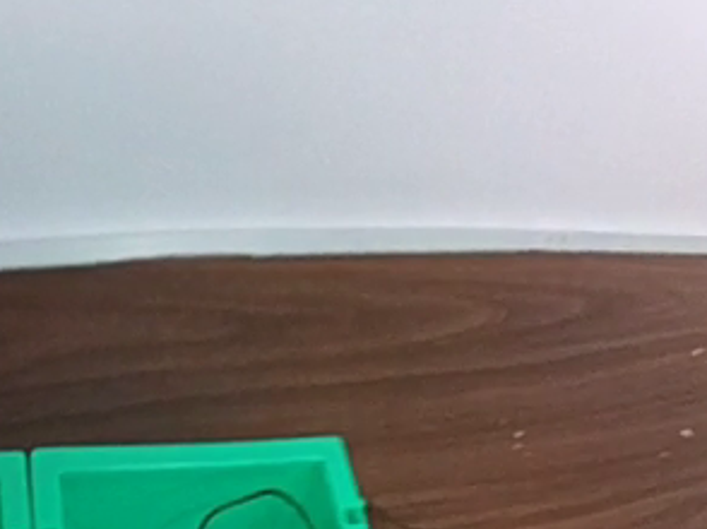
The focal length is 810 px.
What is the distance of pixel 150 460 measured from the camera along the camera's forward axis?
277 millimetres

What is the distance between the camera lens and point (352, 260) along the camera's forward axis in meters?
0.505

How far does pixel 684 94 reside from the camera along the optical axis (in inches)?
21.86

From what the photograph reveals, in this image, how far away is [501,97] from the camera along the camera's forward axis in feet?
1.651

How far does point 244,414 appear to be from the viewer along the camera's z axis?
1.311 feet

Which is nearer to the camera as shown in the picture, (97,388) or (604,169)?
(97,388)

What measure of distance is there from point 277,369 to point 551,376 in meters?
0.177

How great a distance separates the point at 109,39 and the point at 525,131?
0.915 feet

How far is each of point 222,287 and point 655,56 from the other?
325 millimetres

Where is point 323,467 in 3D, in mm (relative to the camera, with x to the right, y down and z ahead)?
(-11, 77, 301)

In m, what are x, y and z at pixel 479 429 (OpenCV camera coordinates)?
(0.071, 0.091, 0.442)

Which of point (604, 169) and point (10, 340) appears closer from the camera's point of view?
point (10, 340)

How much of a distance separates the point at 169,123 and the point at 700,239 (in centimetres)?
50.1

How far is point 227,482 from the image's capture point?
0.969 feet

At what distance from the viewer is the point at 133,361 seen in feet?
1.311

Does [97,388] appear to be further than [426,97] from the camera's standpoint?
No

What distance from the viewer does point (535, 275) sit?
0.554 metres

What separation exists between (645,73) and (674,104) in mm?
51

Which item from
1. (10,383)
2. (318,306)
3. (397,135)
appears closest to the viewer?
(10,383)

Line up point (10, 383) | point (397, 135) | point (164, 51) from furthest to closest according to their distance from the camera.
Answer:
point (397, 135) > point (164, 51) > point (10, 383)

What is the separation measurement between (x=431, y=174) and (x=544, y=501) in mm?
228

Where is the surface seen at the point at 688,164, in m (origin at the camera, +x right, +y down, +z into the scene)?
(0.272, -0.088, 0.622)

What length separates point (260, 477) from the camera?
299 millimetres
